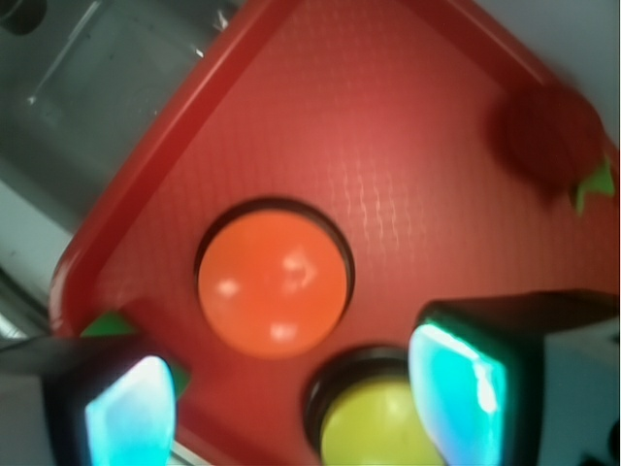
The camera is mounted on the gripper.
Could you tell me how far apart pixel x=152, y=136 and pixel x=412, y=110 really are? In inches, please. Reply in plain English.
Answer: Around 5.7 inches, point to point.
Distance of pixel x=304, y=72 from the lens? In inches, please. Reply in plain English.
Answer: It's 7.0 inches away.
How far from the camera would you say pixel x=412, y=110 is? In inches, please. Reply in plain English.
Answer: Roughly 7.1 inches.
